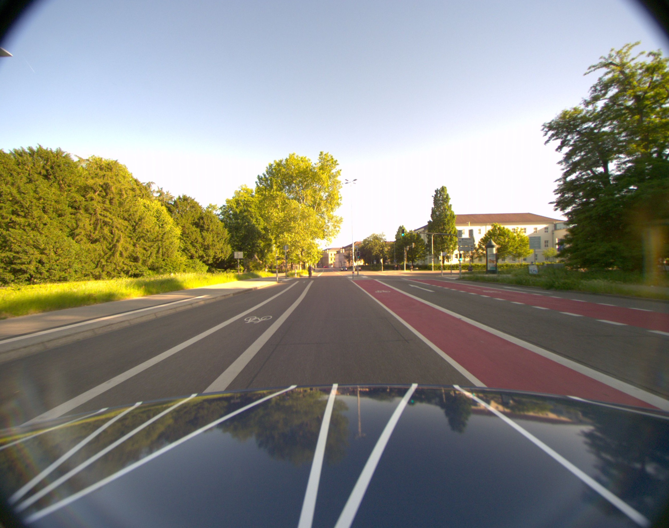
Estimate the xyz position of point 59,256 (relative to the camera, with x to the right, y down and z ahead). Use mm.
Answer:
(-27829, -1010, 23637)

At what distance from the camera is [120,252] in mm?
29037

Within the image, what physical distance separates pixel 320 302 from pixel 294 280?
18.4 metres

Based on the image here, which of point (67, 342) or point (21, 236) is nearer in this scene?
point (67, 342)

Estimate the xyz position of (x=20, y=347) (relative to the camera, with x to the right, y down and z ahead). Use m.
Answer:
(-6.72, 1.72, 5.01)

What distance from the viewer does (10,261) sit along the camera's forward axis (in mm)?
22254

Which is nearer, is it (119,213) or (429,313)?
(429,313)

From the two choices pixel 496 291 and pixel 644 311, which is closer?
pixel 644 311

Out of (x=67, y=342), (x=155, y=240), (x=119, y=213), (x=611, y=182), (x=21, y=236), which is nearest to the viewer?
(x=67, y=342)

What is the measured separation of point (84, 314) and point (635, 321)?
696 inches

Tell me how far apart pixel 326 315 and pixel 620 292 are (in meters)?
14.5

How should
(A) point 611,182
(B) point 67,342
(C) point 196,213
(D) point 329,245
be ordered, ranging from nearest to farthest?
(B) point 67,342
(A) point 611,182
(C) point 196,213
(D) point 329,245

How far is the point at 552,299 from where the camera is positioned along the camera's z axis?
1083 cm

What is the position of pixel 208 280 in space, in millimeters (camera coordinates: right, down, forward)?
(-11550, 1213, 21260)

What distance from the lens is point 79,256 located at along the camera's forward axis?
26.3m

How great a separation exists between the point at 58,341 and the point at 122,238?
108 ft

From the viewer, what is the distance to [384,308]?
866 centimetres

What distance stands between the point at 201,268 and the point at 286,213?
18528 millimetres

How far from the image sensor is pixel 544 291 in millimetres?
14586

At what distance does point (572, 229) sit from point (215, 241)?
52.4 metres

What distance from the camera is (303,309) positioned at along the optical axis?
9052 mm

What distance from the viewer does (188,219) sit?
44.6 meters

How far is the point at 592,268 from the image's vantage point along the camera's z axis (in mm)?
18274
